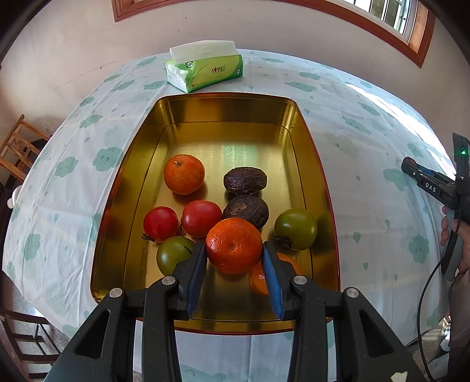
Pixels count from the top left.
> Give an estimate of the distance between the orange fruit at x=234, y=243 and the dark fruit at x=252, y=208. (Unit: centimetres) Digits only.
4.2
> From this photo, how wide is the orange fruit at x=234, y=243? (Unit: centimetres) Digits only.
3.5
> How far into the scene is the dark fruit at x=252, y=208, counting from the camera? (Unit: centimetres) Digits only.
14.3
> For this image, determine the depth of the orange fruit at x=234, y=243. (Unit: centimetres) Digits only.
10.8
